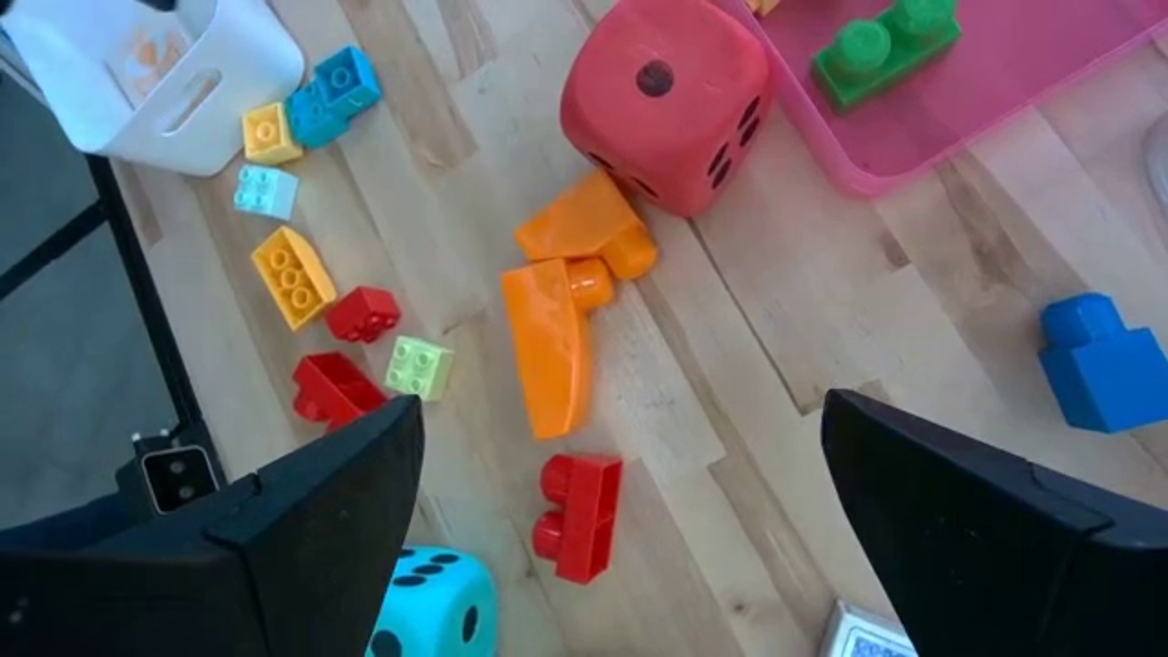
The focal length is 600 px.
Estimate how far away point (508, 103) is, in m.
0.376
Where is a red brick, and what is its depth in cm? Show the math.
Location: (583, 517)
Endpoints: (568, 582), (583, 455)
Size in pixels = sqrt((583 - 568)^2 + (582 - 455)^2) = 128 px
True size ≈ 6.7 cm
Distance from the camera = focal length * true size / size in pixels = 600 * 6.7 / 128 = 31.4 cm
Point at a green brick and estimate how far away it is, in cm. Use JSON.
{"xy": [884, 44], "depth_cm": 27.9}
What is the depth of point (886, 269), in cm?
30.8
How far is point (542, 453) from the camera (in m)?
0.353
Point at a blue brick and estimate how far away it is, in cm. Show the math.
Location: (1095, 365)
Endpoints: (1086, 292), (1121, 431)
Size in pixels = sqrt((1121 - 1086)^2 + (431 - 292)^2) = 143 px
True size ≈ 6.1 cm
Distance from the camera = focal length * true size / size in pixels = 600 * 6.1 / 143 = 25.6 cm
